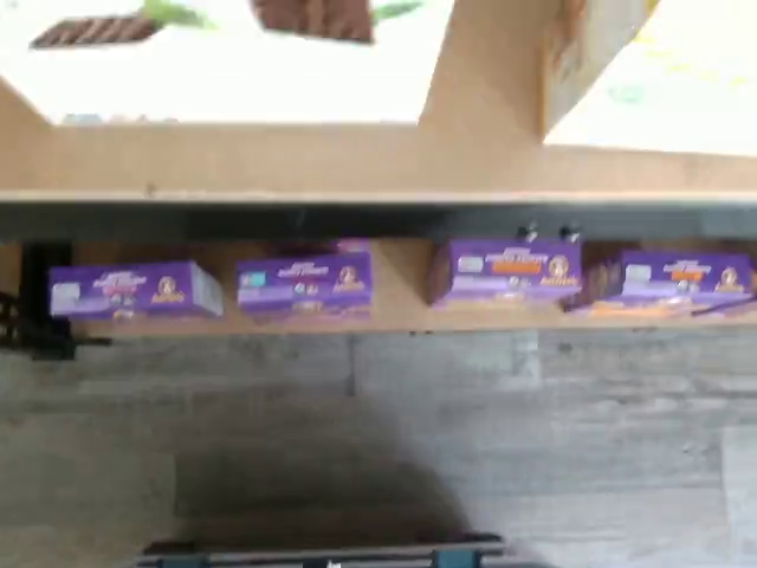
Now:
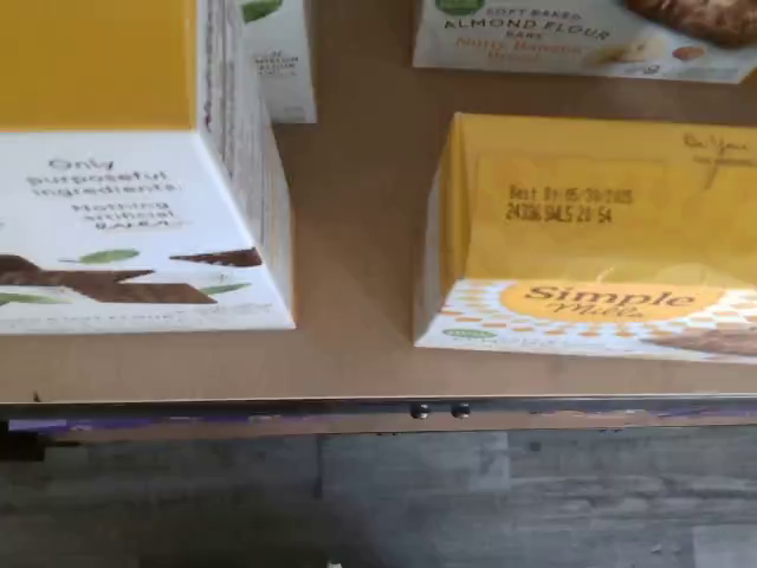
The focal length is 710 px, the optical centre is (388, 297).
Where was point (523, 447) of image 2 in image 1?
[553, 348]
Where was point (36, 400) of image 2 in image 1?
[149, 192]
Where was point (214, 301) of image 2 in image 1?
[374, 40]
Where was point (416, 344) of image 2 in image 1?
[549, 135]
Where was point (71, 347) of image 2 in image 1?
[186, 136]
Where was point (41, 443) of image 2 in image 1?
[75, 338]
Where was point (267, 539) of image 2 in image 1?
[302, 435]
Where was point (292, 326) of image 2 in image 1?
[416, 116]
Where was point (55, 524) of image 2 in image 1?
[89, 421]
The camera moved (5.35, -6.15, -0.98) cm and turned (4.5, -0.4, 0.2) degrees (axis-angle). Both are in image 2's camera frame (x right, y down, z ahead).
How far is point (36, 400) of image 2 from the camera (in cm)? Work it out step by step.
In image 1: (149, 192)
Lens distortion: small
With the camera's turn undone = (149, 192) rotated by (-4.5, 0.4, -0.2) degrees = (156, 249)
Disparity in y = 249 − 400 = -151 px
Pixels from centre = 249 − 297 = -48 px
Depth = (focal length × move down − pixels from centre × move ahead) / disparity = (710 × (-6.15) − (-48) × (-0.98)) / (-151) = (-4366.5 − 47.04) / (-151) = -4413.54 / (-151) = 29.2 cm
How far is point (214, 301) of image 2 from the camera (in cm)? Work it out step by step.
In image 1: (374, 40)
Lens distortion: small
With the camera's turn undone = (374, 40) rotated by (-4.5, 0.4, -0.2) degrees = (378, 102)
Disparity in y = 102 − 301 = -199 px
Pixels from centre = 102 − 297 = -195 px
Depth = (focal length × move down − pixels from centre × move ahead) / disparity = (710 × (-6.15) − (-195) × (-0.98)) / (-199) = (-4366.5 − 191.1) / (-199) = -4557.6 / (-199) = 22.9 cm
